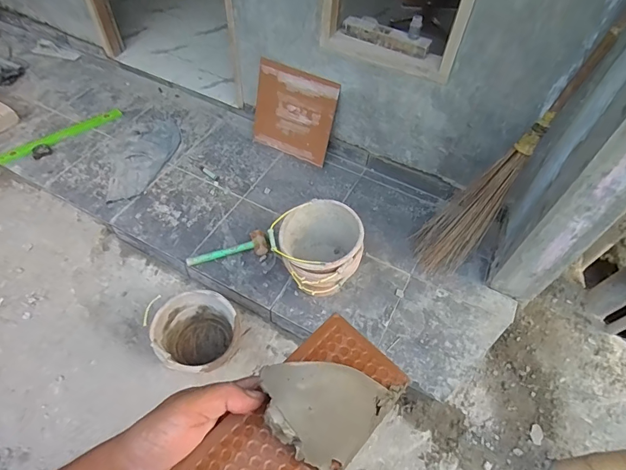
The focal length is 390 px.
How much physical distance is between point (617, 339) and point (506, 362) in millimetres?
536

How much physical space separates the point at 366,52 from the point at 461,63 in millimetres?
370

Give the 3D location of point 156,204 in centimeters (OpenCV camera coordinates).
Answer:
(-68.8, -13.2, 170.9)

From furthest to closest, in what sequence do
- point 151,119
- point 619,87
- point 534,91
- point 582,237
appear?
1. point 151,119
2. point 534,91
3. point 582,237
4. point 619,87

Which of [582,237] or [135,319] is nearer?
[582,237]

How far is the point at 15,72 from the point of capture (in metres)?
2.24

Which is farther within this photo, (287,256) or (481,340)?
(481,340)

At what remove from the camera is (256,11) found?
1.64 metres

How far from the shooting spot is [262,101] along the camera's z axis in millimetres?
1893

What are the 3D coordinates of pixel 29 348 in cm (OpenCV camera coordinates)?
(-107.2, 42.8, 147.1)

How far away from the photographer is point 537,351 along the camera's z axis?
1.57m

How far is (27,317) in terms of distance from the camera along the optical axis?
1523 millimetres

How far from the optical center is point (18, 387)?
1.41 m

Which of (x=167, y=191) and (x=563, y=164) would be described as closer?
(x=563, y=164)

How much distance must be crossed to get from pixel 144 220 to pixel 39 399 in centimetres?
75.3

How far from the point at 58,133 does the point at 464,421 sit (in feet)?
7.46

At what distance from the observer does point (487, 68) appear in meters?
1.36

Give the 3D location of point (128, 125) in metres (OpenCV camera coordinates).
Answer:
(-0.961, -0.573, 2.030)

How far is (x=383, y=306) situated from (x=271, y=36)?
1244 mm

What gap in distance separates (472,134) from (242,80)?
1.11m

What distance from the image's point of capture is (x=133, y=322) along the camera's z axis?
149.4 centimetres

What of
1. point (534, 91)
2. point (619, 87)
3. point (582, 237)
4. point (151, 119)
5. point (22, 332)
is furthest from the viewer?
point (151, 119)

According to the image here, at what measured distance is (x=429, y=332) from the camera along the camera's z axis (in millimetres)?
1419
